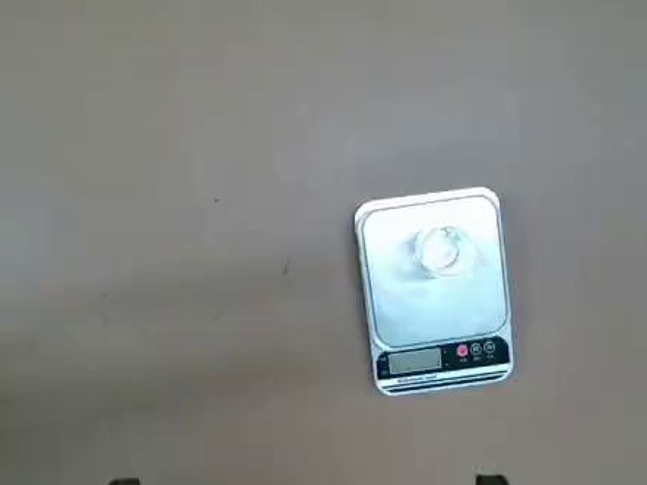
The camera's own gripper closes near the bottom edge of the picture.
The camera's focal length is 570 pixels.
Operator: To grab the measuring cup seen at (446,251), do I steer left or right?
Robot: Right for the measuring cup seen at (446,251).
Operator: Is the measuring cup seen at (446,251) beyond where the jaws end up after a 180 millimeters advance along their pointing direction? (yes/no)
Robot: Yes.
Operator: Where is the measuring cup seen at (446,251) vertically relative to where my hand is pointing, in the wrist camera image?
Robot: 37 millimeters up.
